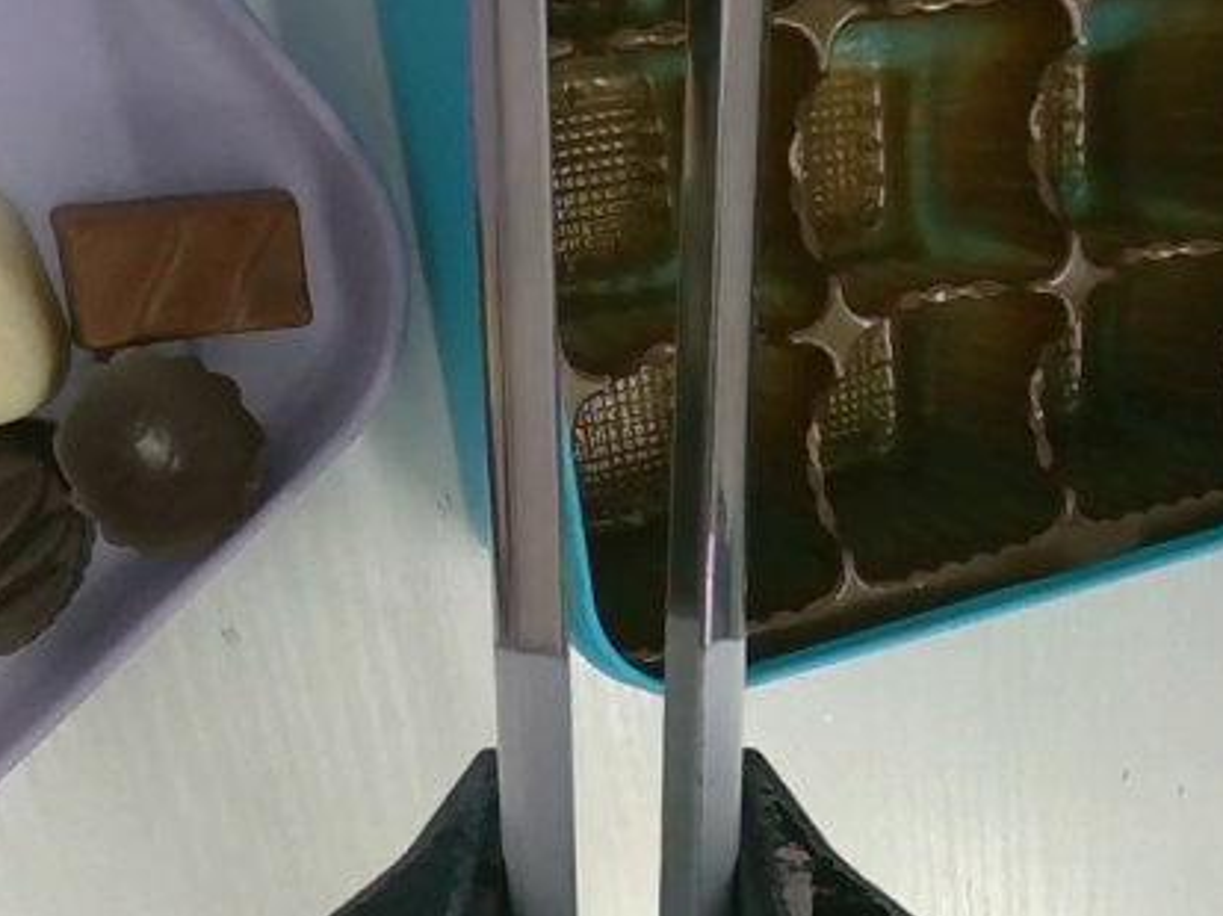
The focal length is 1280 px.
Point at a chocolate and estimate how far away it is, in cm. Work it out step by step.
Pixel: (184, 267)
Opposite edges: (65, 281), (302, 250)
Size in the image = √((302 − 65)² + (281 − 250)²) = 239 px
Real size ≈ 3.3 cm
Depth = focal length × real size / size in the image = 1280 × 3.3 / 239 = 17.7 cm
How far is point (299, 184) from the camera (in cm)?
19.4
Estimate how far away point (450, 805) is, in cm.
12.4
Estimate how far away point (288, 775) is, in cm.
23.3
